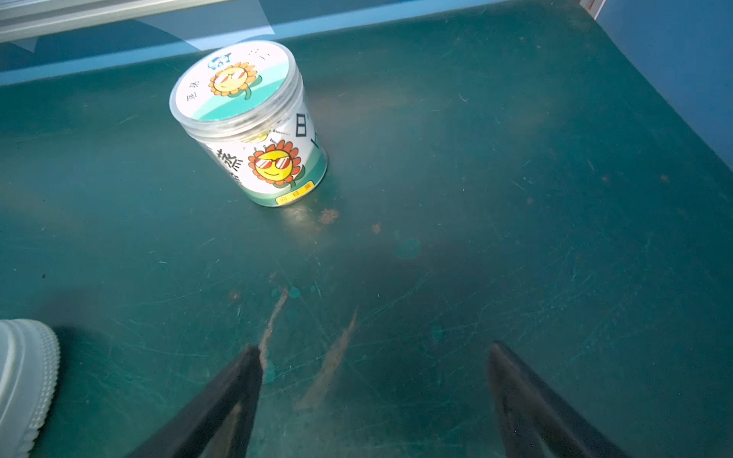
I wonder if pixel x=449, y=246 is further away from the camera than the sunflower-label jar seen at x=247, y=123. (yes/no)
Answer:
Yes
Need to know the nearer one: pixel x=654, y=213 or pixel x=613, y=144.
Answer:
Pixel x=654, y=213
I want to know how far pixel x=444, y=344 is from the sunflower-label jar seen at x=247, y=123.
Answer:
Roughly 0.172 m
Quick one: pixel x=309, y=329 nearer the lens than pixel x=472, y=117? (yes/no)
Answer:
Yes
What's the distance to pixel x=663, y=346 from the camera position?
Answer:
Roughly 0.142 m
